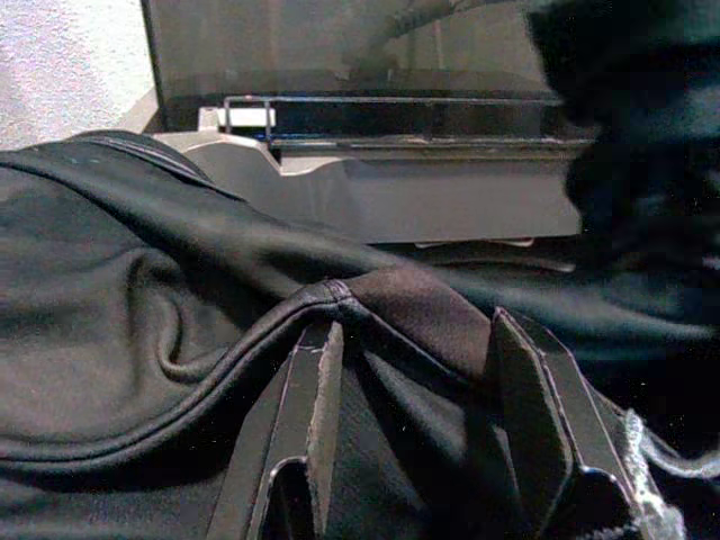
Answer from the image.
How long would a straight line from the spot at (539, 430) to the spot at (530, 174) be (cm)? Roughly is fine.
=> 26
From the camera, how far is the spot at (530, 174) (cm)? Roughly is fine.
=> 30
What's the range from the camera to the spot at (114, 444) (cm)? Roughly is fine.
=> 9
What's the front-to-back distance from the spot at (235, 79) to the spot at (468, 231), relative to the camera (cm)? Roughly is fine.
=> 6
